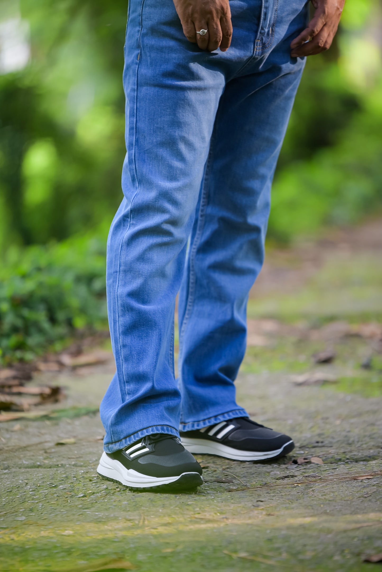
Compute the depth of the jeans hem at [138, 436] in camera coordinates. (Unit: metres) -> It's 1.848 metres away.
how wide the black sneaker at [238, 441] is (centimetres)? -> I'd estimate 9.5 centimetres.
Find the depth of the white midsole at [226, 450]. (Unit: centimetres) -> The depth is 206.5 centimetres.
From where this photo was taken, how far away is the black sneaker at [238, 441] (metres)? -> 2.052 metres from the camera.
